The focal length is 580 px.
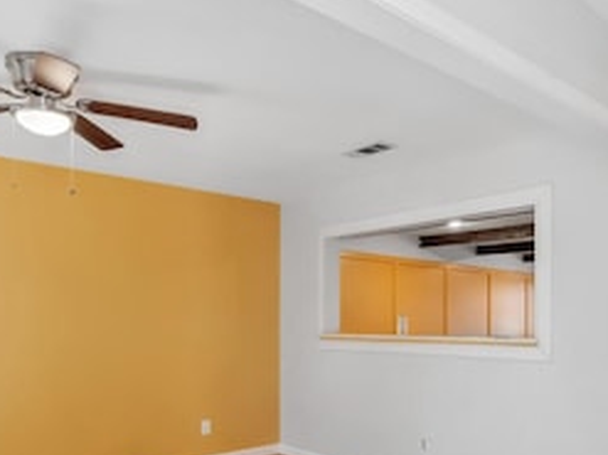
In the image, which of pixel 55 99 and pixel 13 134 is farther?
pixel 13 134

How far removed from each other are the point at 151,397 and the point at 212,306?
3.19ft

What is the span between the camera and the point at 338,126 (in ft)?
12.2

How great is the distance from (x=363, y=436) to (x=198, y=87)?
3.06m

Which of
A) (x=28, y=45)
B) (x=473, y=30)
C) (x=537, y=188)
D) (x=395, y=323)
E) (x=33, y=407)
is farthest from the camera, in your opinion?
(x=395, y=323)

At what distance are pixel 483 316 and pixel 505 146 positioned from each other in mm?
4688

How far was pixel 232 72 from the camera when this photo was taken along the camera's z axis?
3.04 metres

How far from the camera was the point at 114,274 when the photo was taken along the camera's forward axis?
5.10 m

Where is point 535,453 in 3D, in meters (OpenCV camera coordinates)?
(1.51, 1.47, 3.38)

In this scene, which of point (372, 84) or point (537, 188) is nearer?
point (372, 84)

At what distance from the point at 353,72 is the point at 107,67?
3.79ft

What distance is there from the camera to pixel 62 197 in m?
4.97

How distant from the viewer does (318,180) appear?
5.17 meters

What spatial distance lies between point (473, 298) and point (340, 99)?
531 centimetres

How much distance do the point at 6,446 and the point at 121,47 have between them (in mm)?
3186

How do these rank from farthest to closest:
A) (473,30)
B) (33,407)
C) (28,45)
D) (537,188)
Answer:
(33,407) → (537,188) → (28,45) → (473,30)

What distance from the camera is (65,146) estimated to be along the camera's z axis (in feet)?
14.8

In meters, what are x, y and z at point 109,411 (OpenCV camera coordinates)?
(-1.54, 1.56, 4.89)

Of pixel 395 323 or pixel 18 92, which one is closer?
pixel 18 92

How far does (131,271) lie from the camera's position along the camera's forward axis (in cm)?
518

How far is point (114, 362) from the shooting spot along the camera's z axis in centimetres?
499

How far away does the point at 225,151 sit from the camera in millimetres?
4368

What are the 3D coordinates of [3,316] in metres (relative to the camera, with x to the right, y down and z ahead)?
(-2.14, 0.72, 4.64)
